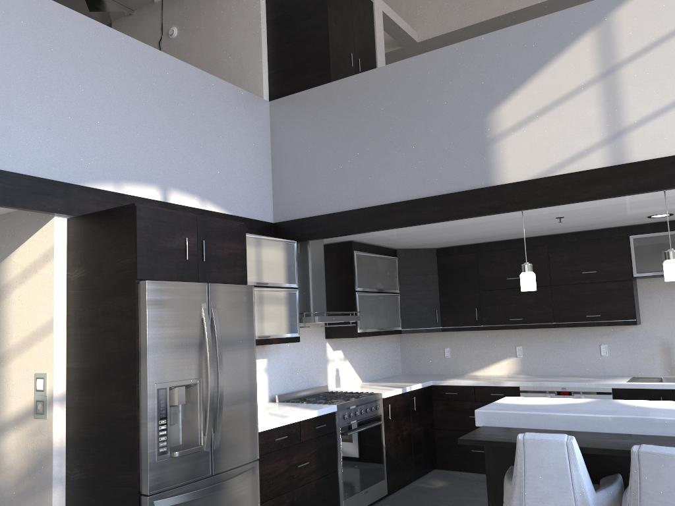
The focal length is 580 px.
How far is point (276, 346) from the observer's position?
4.98 metres

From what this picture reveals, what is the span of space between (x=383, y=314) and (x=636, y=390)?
234 cm

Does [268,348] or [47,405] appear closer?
[47,405]

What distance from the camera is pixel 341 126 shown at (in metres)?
4.76

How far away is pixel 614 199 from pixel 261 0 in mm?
3486

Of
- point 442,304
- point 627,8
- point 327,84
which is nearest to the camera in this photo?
point 627,8

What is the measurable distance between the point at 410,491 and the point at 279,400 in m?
1.50

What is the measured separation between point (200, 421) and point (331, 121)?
268cm

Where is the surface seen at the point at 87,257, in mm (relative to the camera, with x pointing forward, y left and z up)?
(3318, 1420, 27)

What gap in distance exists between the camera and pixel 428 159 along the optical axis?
432cm

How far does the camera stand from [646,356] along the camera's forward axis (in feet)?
18.1

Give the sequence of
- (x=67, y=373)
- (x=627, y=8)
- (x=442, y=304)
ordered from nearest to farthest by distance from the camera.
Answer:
(x=67, y=373) → (x=627, y=8) → (x=442, y=304)

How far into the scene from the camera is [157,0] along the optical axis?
19.9ft

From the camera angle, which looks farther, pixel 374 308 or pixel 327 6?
pixel 374 308

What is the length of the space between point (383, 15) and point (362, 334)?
10.6ft

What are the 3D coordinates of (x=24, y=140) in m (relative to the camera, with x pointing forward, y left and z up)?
(3.26, 1.75, 0.68)

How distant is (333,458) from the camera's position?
4.36 metres

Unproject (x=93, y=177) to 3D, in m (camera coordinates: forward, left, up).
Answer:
(3.61, 1.51, 0.52)

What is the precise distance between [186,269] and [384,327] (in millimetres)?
2915

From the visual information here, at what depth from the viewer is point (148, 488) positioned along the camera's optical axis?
2940 millimetres

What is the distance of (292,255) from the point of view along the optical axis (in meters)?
4.69

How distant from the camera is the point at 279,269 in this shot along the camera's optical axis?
453 centimetres

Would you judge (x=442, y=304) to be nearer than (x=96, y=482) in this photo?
No
